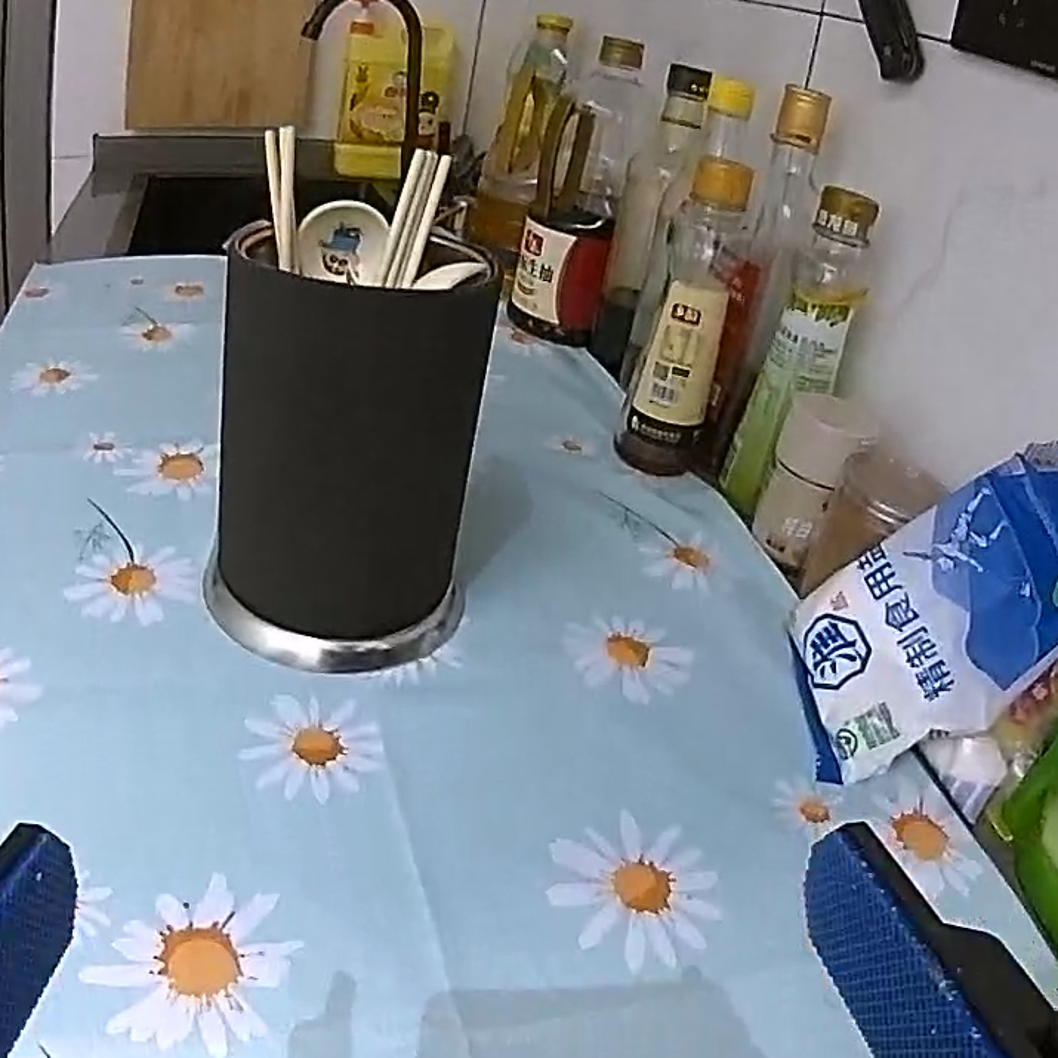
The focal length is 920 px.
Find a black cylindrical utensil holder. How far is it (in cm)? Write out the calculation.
Location: (351, 452)
Opposite edges: (220, 443), (471, 457)
Size in pixels = √((471 - 220)² + (457 - 443)²) = 251 px
Real size ≈ 10.0 cm
Depth = focal length × real size / size in pixels = 920 × 10.0 / 251 = 36.7 cm
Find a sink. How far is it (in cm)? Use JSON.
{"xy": [178, 185], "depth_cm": 110.8}
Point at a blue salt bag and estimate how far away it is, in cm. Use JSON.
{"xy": [962, 614], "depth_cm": 36.6}
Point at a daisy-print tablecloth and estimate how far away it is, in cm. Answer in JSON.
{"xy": [296, 851], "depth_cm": 30.7}
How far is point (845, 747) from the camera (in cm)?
37.4
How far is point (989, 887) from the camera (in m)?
0.322
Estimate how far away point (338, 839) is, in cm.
31.3
